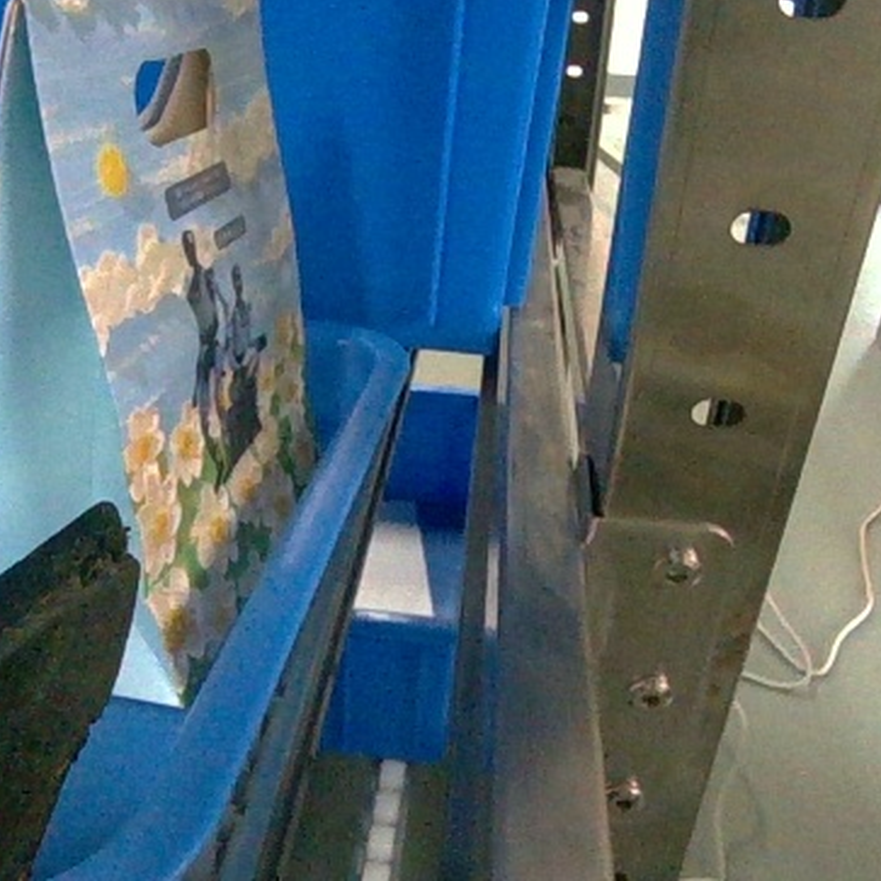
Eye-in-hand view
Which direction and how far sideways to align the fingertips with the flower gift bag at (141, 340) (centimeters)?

left: 7.6 cm

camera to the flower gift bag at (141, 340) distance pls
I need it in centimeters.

20.5 cm

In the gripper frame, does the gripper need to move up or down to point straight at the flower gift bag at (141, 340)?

down

